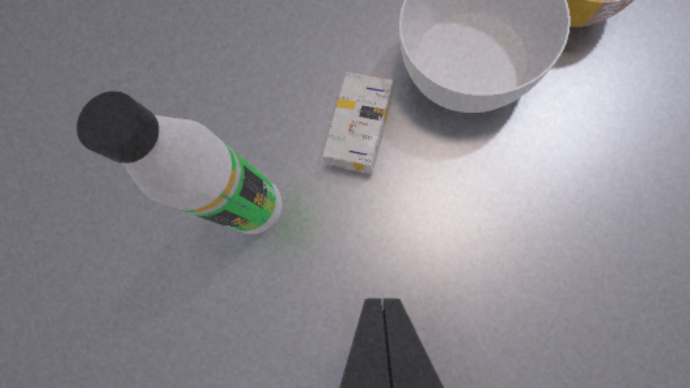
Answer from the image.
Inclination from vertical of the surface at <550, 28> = 12 deg
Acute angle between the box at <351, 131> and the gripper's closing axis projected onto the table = 76 deg
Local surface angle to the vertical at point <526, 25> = 28 deg
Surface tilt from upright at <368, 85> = 90 deg
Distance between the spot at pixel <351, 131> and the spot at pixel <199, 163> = 13.3 cm
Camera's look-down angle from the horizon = 71 deg
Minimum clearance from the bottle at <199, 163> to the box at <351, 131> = 4.9 cm
